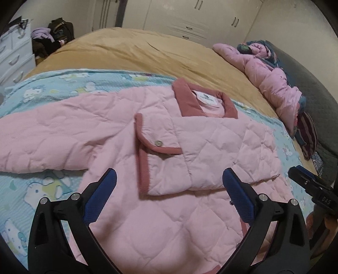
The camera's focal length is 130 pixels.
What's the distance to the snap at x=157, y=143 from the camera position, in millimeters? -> 209 millimeters.
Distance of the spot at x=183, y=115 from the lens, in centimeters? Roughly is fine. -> 30 centimeters.
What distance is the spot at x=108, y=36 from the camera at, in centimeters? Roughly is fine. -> 70 centimeters.
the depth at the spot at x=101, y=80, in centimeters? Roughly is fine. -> 34 centimeters.
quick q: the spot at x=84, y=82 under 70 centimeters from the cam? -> Yep.
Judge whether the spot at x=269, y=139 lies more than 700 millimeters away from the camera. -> Nope.
